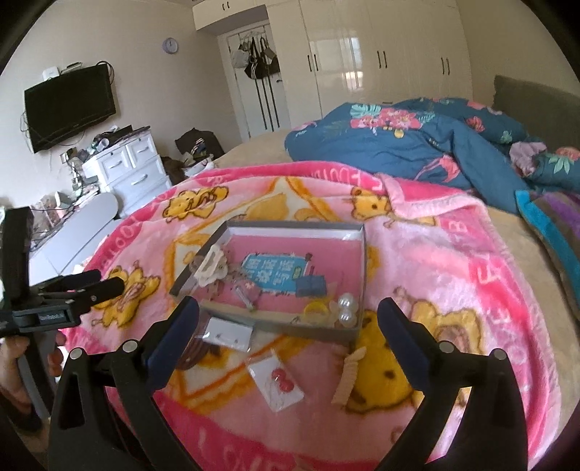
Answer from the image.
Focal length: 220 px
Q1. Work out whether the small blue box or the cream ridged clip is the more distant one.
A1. small blue box

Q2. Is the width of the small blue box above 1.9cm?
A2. Yes

